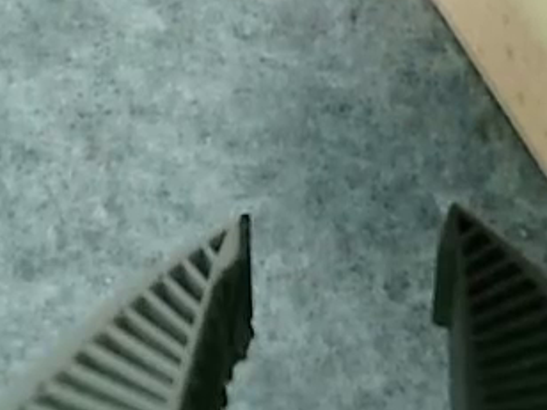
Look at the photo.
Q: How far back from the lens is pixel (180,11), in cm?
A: Looks like 15.5 centimetres.
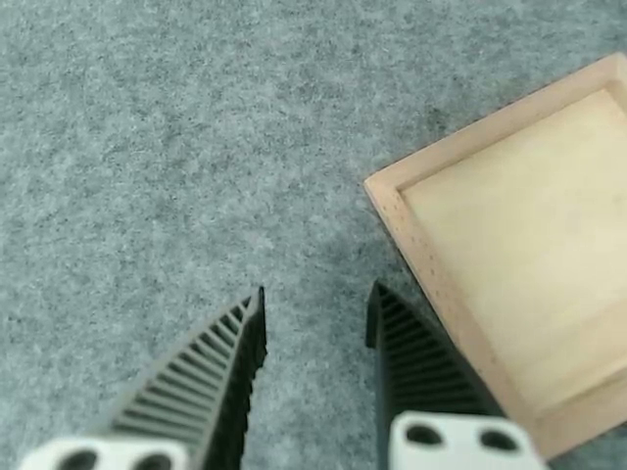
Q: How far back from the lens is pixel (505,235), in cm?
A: Looks like 17.6 centimetres.
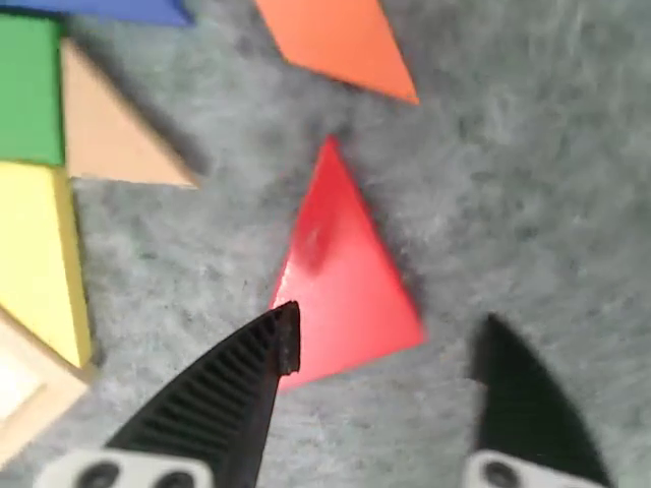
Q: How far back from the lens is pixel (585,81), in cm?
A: Looks like 12.1 centimetres.
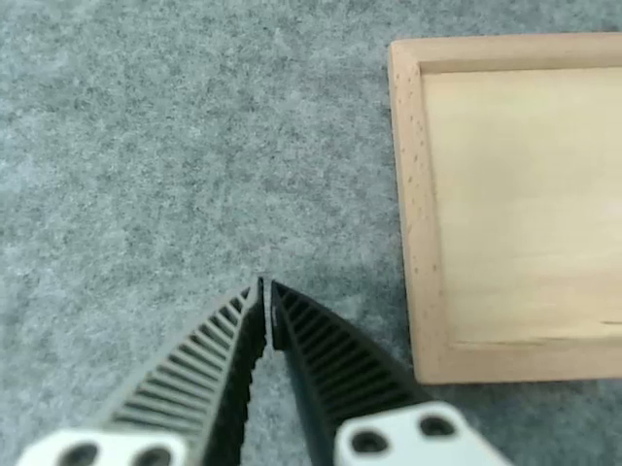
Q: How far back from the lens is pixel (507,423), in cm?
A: Looks like 13.7 centimetres.
